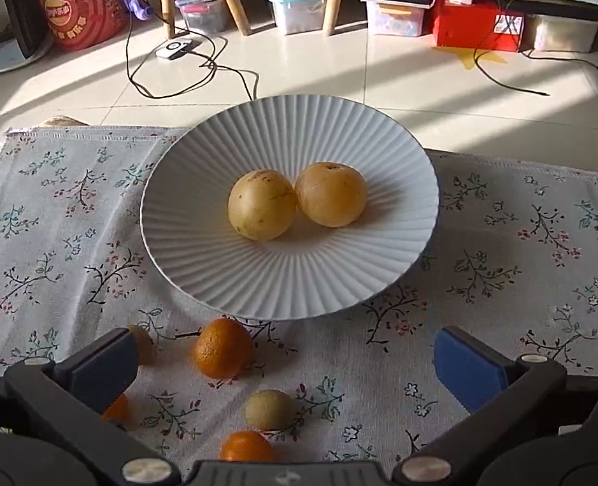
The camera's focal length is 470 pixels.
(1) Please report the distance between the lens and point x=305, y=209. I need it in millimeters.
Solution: Estimated at 322 mm.
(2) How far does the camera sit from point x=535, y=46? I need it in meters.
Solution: It's roughly 1.046 m from the lens.
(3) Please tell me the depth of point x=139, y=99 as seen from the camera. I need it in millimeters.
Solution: 1036 mm.
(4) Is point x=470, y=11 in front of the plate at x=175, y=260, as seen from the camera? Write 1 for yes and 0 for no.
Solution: 0
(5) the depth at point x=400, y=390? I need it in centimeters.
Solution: The depth is 27.0 cm.
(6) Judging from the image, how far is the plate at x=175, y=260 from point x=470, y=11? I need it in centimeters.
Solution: It's about 102.7 cm.
